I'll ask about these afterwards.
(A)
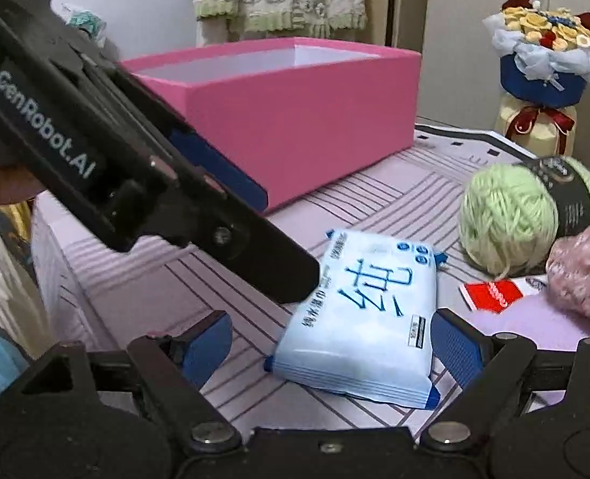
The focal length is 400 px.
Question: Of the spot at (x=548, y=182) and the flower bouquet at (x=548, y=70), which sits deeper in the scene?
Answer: the flower bouquet at (x=548, y=70)

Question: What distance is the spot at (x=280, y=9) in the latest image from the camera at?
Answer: approximately 1.019 m

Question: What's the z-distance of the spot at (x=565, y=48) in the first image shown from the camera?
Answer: approximately 0.560 m

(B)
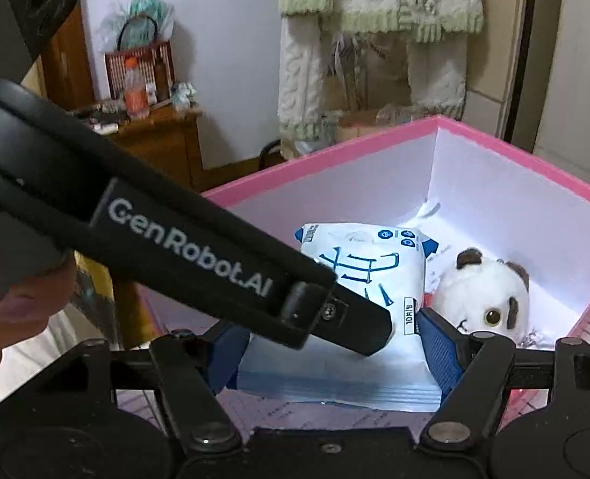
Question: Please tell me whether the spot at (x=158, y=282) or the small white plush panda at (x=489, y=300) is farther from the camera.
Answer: the small white plush panda at (x=489, y=300)

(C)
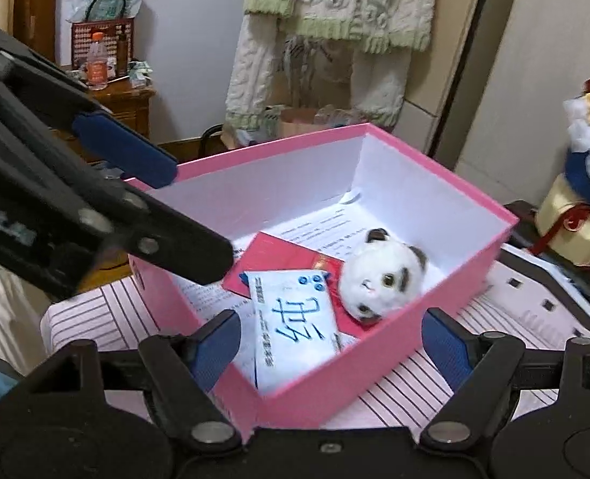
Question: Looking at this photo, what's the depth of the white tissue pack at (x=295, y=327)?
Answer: approximately 0.312 m

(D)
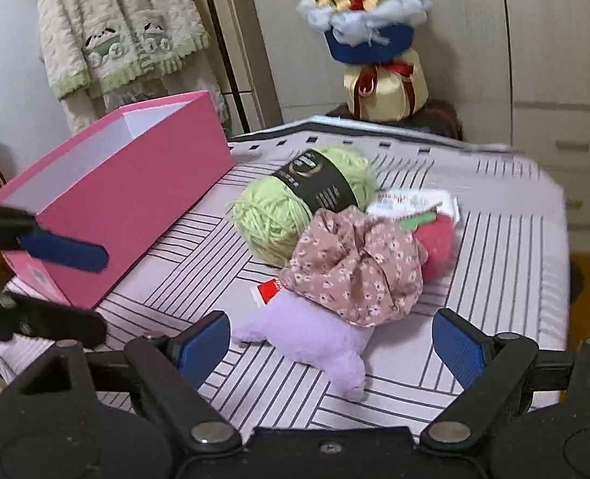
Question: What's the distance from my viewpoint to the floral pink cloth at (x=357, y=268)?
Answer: approximately 0.237 m

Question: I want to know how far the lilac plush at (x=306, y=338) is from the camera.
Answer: approximately 0.241 m

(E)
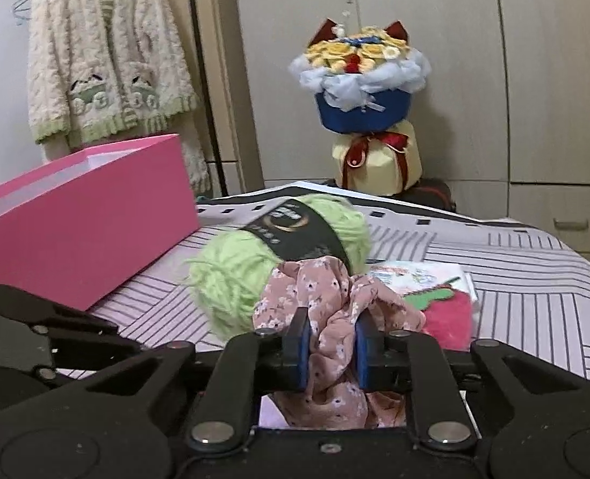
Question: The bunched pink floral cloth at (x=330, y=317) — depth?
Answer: approximately 0.135 m

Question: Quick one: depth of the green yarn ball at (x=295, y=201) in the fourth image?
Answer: approximately 0.309 m

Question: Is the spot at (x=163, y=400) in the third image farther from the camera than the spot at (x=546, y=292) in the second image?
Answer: no

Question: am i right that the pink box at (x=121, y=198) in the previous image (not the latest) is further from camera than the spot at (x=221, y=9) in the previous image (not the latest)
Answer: no

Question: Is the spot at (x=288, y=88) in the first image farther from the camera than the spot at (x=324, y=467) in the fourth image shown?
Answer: yes

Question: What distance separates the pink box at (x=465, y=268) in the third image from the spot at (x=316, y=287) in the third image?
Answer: approximately 0.126 m

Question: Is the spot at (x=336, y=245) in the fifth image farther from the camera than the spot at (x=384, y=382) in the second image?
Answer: yes

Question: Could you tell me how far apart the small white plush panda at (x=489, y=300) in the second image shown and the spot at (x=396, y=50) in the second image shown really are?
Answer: approximately 1.201 m

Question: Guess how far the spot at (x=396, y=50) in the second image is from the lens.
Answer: approximately 1.191 m

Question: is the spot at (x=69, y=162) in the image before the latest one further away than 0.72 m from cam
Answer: no

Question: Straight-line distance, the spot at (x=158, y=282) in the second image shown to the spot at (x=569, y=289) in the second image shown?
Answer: approximately 0.322 m

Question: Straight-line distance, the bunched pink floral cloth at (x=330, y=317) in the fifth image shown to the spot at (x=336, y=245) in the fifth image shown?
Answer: approximately 0.112 m

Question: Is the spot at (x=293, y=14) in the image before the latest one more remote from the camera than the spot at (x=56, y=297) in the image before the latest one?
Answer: yes

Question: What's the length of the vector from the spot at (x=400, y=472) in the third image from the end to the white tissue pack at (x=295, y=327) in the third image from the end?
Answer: approximately 0.267 m

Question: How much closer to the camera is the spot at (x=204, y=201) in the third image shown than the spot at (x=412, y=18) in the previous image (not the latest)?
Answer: 0.345 m

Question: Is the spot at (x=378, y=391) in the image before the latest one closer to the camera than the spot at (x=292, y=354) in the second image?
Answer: no

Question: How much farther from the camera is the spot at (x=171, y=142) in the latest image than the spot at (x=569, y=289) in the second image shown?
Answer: 0.127 m

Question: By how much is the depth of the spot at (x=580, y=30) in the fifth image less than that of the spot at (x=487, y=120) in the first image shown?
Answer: 0.327 m

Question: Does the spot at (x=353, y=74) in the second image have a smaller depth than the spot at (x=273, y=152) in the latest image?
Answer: no

